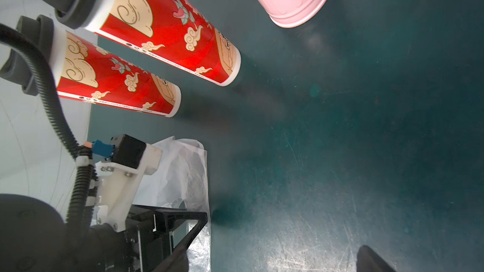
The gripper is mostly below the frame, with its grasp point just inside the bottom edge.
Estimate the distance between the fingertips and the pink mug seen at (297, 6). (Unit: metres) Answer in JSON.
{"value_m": 0.250}

